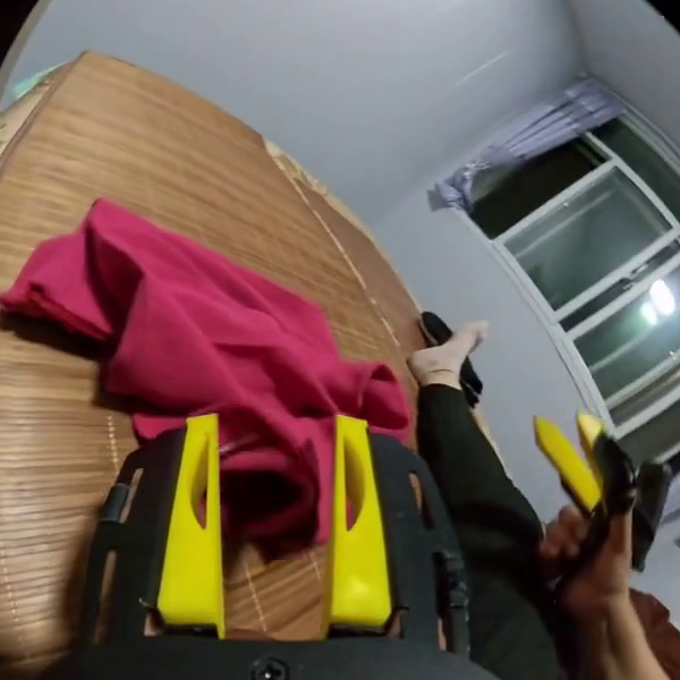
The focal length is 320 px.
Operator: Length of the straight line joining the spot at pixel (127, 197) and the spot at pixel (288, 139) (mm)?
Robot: The distance is about 2944 millimetres.
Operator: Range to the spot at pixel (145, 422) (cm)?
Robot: Around 24.8 centimetres.
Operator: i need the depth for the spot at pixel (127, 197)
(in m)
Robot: The depth is 0.456 metres.
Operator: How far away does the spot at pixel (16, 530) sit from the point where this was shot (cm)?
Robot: That's 10.9 centimetres.
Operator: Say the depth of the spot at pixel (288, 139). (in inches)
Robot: I'd say 112.6 inches.
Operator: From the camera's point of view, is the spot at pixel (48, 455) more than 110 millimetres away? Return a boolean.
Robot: True
